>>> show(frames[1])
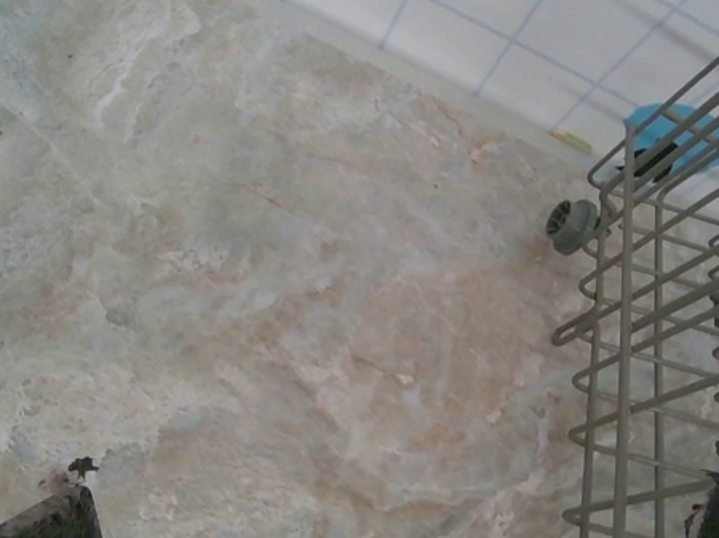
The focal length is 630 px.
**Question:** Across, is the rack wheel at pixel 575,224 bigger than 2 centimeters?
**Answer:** yep

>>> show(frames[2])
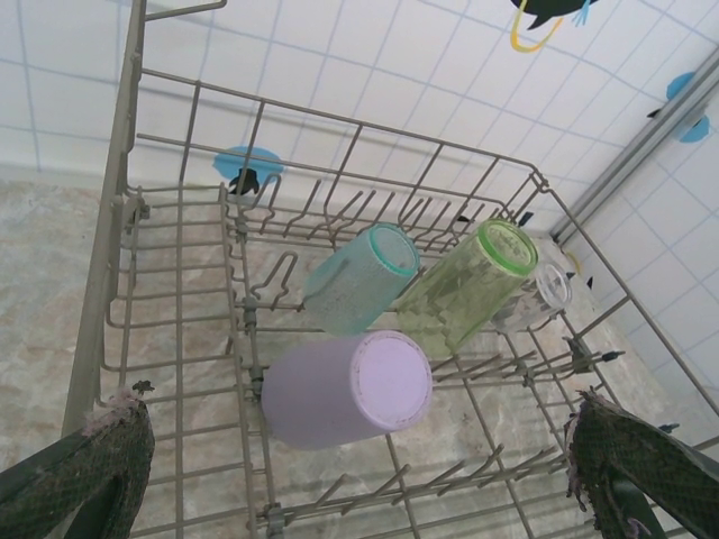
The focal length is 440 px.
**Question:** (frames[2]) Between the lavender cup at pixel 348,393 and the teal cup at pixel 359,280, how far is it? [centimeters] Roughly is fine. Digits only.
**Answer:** 14

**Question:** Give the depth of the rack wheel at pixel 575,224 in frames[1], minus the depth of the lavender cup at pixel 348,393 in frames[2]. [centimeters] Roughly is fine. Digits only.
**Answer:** 12

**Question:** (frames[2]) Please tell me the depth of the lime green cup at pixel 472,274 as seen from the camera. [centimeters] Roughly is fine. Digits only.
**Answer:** 39

